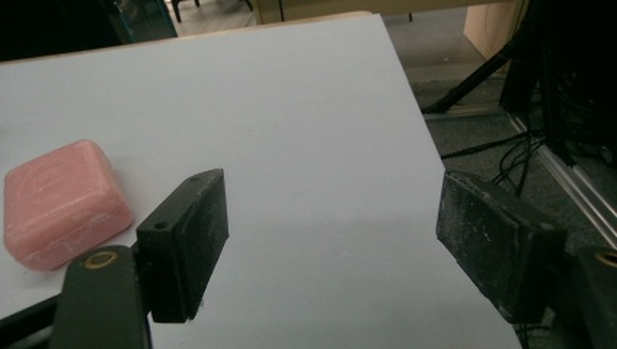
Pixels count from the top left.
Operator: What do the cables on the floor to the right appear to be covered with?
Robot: The cables appear to be covered with black plastic or rubber.
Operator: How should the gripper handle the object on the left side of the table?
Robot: It should grasp the object gently by its opposite sides, as its smooth surface may be slippery.
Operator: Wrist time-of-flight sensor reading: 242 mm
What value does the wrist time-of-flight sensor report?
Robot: The wrist time-of-flight sensor reports 242 mm.
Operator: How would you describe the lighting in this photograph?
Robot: The lighting is rather dim, with dark areas in the background.
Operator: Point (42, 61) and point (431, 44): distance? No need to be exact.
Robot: approximately 149 cm
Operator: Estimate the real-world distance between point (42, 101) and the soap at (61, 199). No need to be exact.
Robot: approximately 28 cm
